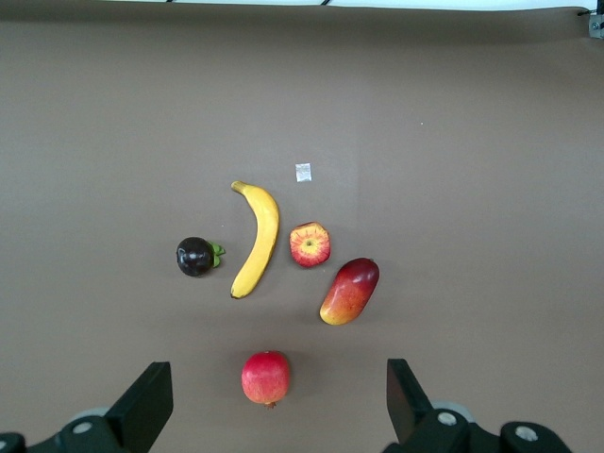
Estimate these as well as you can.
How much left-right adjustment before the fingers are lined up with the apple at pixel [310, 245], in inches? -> With respect to the gripper tips, the lateral displacement of the apple at pixel [310, 245] is 0.7 in to the right.
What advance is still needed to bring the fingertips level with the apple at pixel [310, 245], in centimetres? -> In the pointing direction, the distance still to close between the jaws and the apple at pixel [310, 245] is 39.3 cm.
